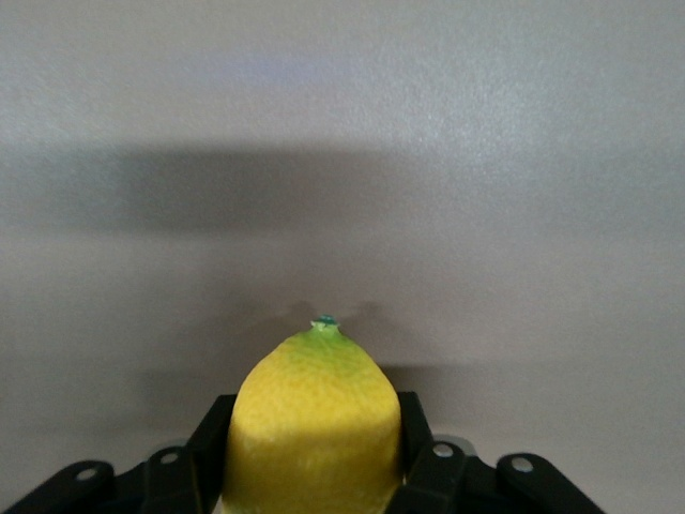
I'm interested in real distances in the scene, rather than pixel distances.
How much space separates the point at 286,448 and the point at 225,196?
0.09m

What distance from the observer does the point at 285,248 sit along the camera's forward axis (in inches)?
6.33

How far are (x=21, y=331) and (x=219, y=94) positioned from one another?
129 mm

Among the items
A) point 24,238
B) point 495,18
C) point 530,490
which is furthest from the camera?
point 24,238

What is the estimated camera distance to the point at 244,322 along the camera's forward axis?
168 mm

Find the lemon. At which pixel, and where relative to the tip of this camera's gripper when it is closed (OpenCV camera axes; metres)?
(313, 429), offset (0.002, -0.011, -0.047)

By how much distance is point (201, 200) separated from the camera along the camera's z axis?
0.16 metres

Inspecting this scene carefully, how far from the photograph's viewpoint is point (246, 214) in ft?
0.52

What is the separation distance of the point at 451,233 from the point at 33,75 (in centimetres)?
16.2

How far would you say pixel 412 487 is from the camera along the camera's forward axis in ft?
0.30

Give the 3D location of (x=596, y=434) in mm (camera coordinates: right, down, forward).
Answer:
(109, 76, 178)

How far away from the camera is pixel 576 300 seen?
0.537 feet

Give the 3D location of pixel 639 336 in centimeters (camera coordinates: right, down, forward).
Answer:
(12.0, 3.2, 16.7)

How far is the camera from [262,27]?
142 millimetres

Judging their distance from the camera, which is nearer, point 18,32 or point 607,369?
point 18,32

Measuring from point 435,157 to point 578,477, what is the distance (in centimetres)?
15.6

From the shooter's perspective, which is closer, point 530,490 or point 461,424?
point 530,490

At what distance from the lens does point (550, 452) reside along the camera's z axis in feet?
0.59
